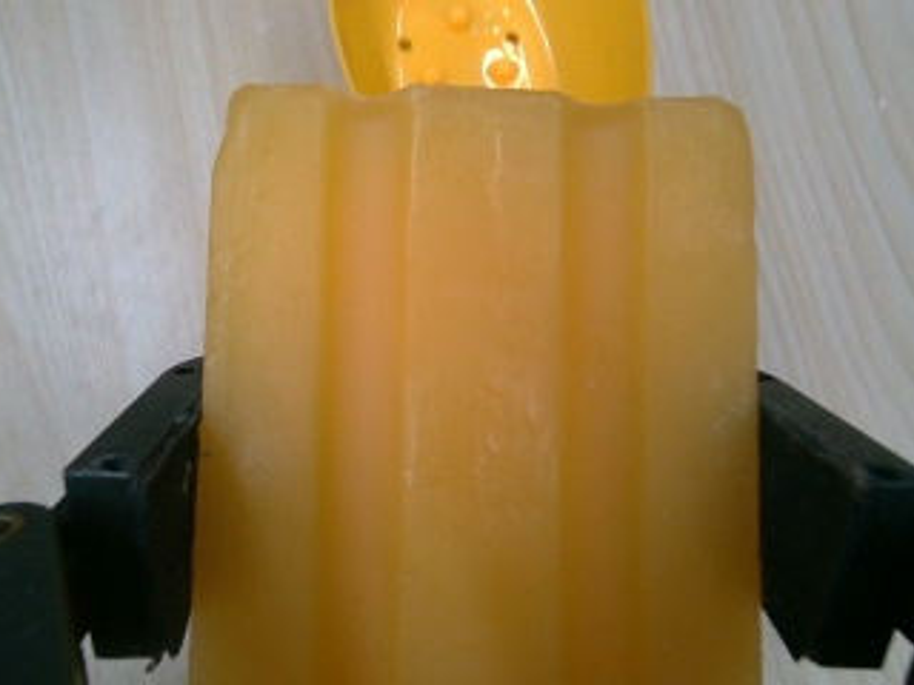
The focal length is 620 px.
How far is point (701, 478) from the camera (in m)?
0.08
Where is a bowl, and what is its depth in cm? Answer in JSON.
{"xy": [495, 44], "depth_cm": 20.9}
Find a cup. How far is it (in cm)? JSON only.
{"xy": [589, 47], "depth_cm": 21.0}
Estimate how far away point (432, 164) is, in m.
0.08
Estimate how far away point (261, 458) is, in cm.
7.6
